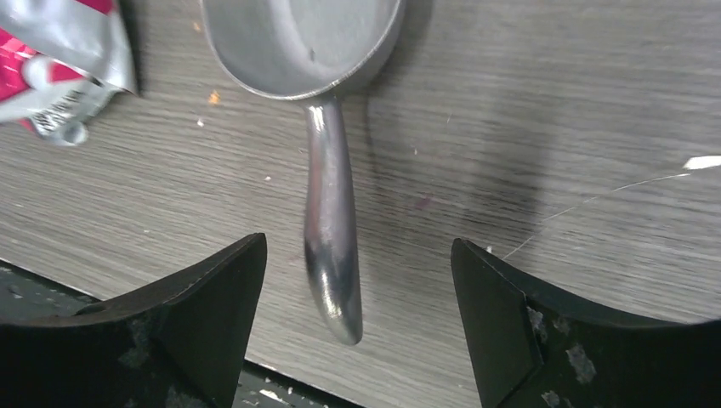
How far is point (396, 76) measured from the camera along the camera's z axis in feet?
0.522

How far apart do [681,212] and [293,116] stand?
0.538 feet

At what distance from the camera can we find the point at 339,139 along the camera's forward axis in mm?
143

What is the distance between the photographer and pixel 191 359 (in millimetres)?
88

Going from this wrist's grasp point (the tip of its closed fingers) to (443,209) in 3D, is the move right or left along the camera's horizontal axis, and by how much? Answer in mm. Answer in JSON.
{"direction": "right", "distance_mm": 39}

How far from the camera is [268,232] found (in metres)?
0.193

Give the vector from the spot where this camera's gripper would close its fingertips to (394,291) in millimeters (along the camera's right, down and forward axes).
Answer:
(18, 24, 26)

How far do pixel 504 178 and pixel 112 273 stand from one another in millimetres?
242

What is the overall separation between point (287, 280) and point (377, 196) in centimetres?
6.7

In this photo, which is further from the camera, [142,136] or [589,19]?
[142,136]

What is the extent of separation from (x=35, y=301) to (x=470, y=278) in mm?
311

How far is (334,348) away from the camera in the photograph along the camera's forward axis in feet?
0.627

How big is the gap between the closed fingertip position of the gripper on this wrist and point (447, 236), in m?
0.043

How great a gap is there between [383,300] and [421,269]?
0.025m

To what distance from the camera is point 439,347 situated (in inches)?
6.81

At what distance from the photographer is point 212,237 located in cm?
20.5

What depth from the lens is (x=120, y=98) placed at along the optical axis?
211 millimetres

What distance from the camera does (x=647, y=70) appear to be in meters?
0.131

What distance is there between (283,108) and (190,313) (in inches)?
4.61

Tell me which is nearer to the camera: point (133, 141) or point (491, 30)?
point (491, 30)

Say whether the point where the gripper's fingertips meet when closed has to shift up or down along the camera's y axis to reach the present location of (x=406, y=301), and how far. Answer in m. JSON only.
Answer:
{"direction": "down", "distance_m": 0.029}

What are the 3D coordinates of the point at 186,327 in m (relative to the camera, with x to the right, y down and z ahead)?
(-0.041, 0.029, 0.086)

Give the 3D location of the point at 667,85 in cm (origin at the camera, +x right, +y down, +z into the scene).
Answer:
(10.9, -4.3, 13.0)

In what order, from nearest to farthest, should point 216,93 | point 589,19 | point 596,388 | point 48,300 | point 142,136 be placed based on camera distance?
point 596,388 < point 589,19 < point 216,93 < point 142,136 < point 48,300

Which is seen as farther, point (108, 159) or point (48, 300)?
point (48, 300)

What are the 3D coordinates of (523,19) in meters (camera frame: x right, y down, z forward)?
(0.062, -0.072, 0.141)

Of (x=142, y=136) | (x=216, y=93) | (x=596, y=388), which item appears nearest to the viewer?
(x=596, y=388)
